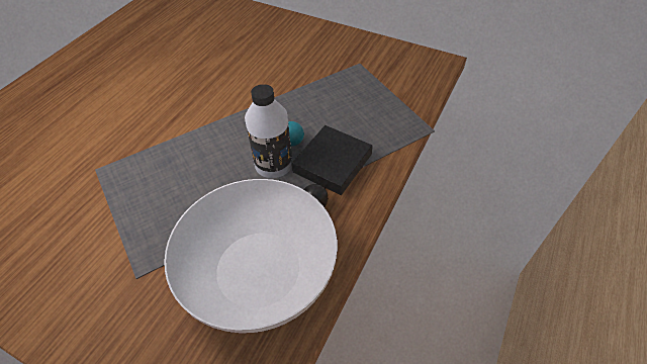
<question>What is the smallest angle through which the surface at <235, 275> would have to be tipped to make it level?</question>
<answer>0 deg.</answer>
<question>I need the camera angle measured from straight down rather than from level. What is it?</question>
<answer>39 deg.</answer>
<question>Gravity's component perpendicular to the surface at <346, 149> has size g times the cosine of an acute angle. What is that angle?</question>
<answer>0 deg.</answer>
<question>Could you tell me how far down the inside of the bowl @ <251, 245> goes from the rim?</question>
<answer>5.9 cm.</answer>
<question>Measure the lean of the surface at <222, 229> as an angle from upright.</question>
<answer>53 deg.</answer>
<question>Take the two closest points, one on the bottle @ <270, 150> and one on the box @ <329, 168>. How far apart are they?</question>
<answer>0.6 cm.</answer>
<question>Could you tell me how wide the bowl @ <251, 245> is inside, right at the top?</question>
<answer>20.3 cm.</answer>
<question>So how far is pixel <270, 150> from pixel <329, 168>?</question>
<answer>9.3 cm.</answer>
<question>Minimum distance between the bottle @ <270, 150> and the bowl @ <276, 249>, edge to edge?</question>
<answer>5.4 cm.</answer>
